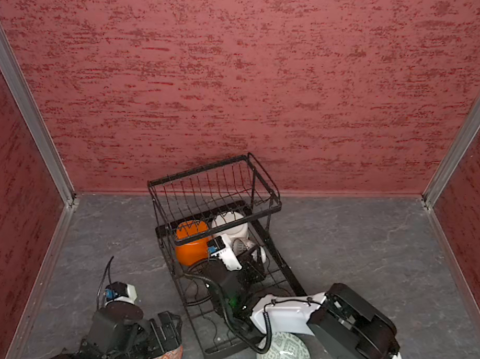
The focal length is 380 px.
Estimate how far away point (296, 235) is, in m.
1.140
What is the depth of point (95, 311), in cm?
97.5
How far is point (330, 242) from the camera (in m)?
1.126
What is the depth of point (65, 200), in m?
1.259
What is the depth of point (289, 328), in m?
0.682
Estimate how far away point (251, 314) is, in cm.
72.9
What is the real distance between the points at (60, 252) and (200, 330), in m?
0.494
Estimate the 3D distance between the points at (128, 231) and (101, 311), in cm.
62.6
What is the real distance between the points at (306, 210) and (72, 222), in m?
0.741
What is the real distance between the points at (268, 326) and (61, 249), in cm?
73.5
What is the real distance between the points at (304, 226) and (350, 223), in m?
0.150
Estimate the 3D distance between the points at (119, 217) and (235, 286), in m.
0.562
